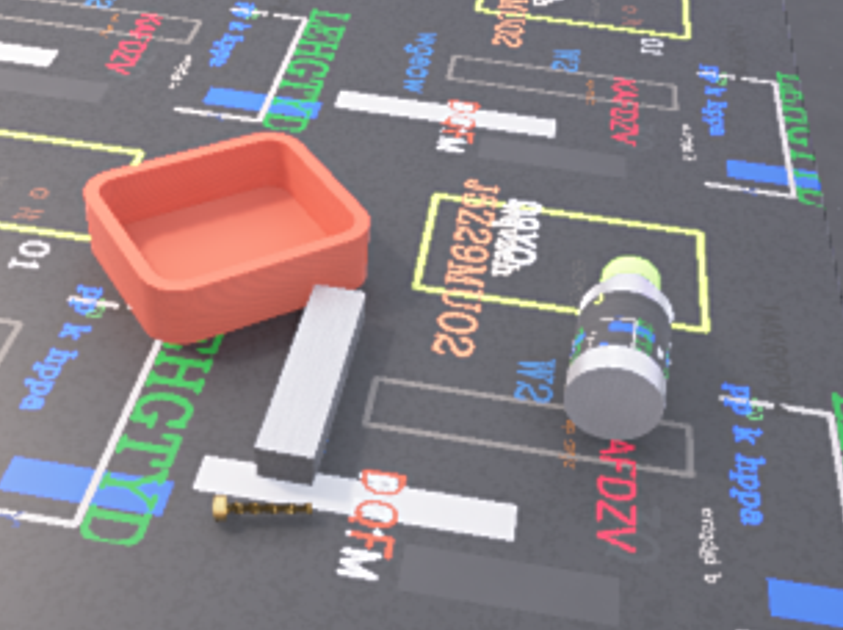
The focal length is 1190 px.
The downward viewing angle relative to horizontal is 40°.
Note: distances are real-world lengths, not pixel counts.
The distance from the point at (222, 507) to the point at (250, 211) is 0.23 metres.
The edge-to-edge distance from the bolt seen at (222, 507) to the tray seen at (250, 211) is 0.11 metres.
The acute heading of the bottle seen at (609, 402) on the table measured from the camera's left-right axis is 78°.
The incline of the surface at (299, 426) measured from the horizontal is 0°.
